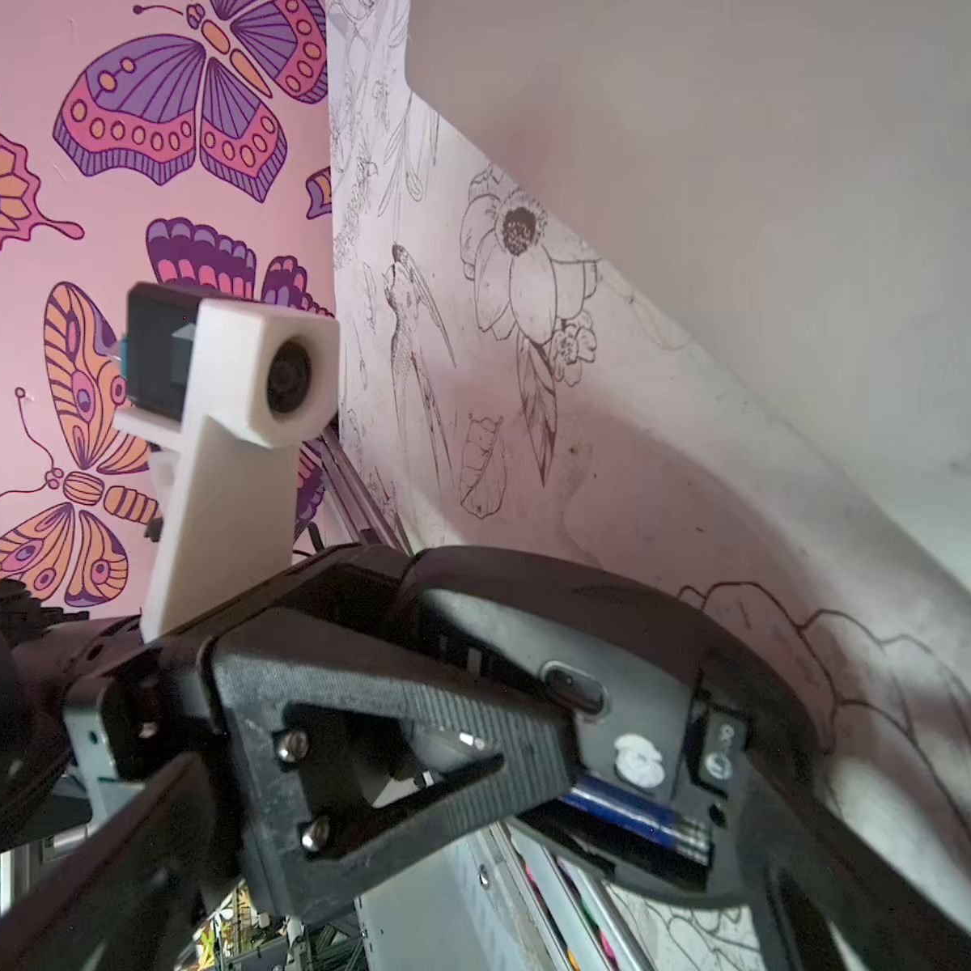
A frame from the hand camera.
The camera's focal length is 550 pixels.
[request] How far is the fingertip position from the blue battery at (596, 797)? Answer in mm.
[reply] 35
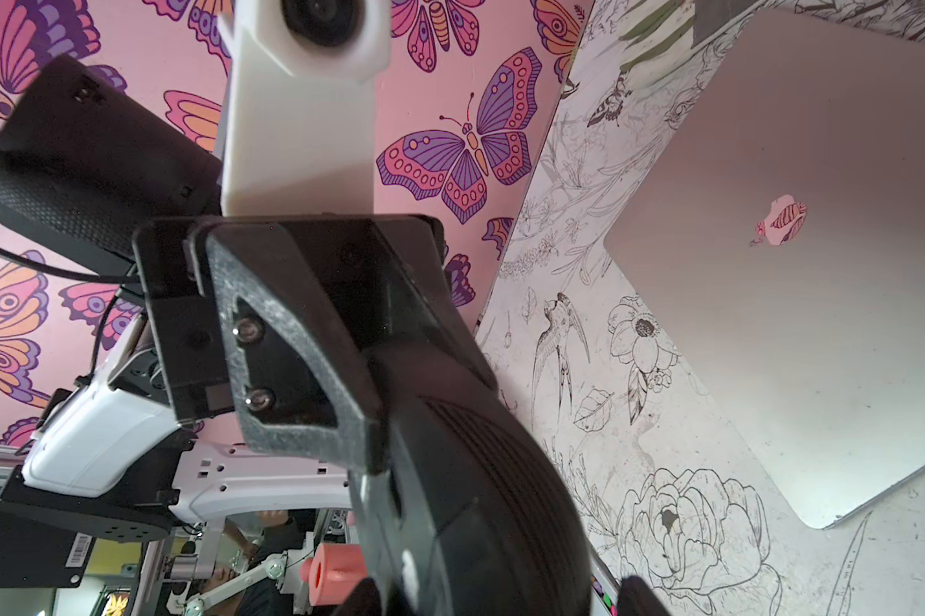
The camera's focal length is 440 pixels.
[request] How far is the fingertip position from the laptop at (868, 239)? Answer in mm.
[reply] 297
